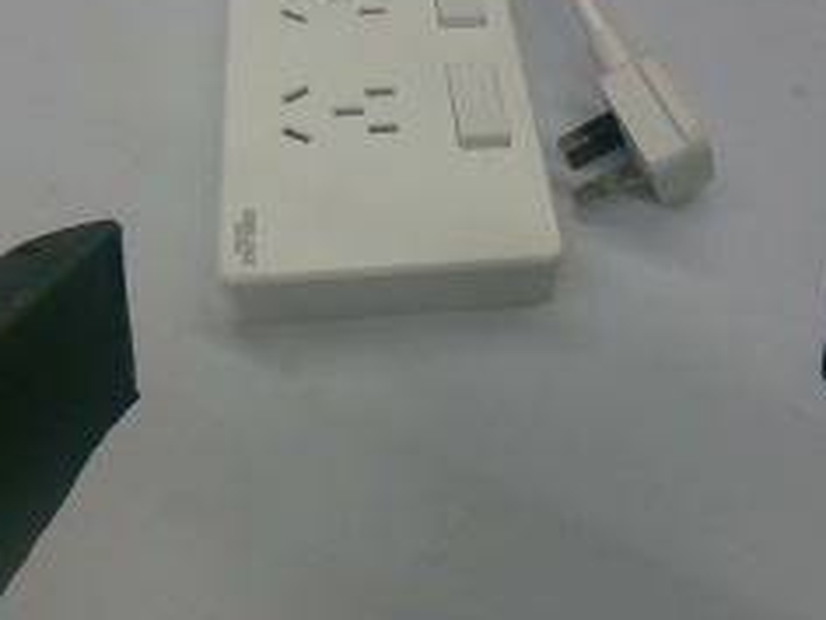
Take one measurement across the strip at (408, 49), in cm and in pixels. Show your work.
True size ~ 8.3 cm
Edges: (229, 49), (516, 49)
Apparent size = 516 - 229 = 287 px
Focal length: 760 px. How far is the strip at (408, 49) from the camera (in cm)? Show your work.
Depth = focal length * true size / apparent size = 760 * 8.3 / 287 = 22.0 cm
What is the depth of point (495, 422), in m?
0.19
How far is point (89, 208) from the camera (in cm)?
21.9
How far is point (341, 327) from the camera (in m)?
0.20
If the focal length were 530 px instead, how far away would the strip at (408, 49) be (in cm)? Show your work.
Depth = focal length * true size / apparent size = 530 * 8.3 / 287 = 15.3 cm
